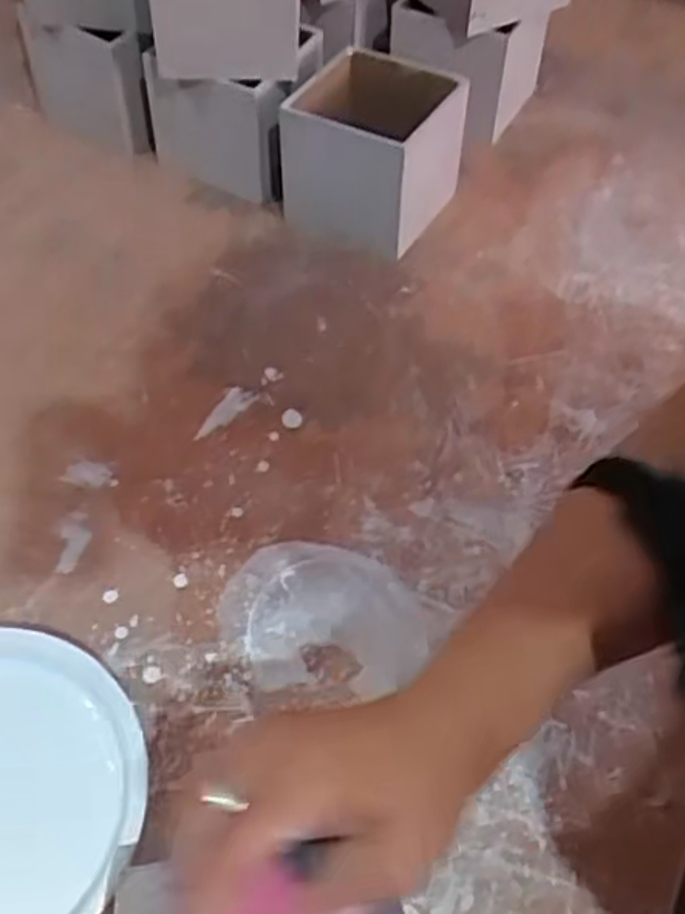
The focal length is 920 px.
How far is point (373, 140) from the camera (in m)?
0.69
